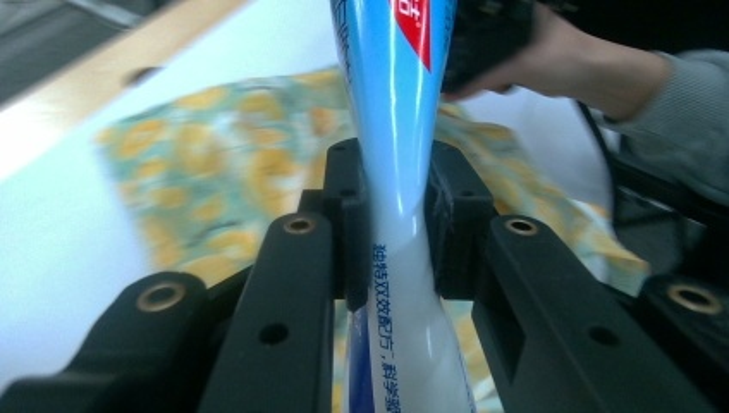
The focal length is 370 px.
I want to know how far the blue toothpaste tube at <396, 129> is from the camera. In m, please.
About 0.096 meters from the camera.
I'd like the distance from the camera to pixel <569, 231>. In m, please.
About 0.331 meters.
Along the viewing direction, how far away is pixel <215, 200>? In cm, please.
Close to 31.6 centimeters.
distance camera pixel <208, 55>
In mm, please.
It's about 448 millimeters away.
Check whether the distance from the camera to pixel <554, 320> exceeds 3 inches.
Nope.
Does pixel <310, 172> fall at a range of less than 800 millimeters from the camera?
Yep.
